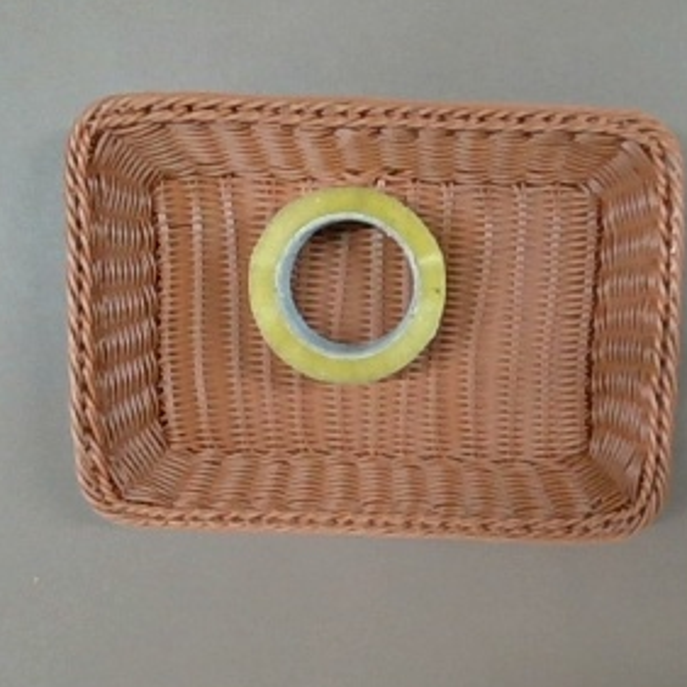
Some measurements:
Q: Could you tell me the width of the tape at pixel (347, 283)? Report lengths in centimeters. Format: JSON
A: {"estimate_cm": 11.1}
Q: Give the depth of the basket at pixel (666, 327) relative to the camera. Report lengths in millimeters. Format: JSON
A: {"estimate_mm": 535}
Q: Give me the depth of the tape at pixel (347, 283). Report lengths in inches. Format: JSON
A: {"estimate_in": 23.1}
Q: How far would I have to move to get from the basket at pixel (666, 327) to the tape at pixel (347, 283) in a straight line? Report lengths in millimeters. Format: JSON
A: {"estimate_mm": 194}
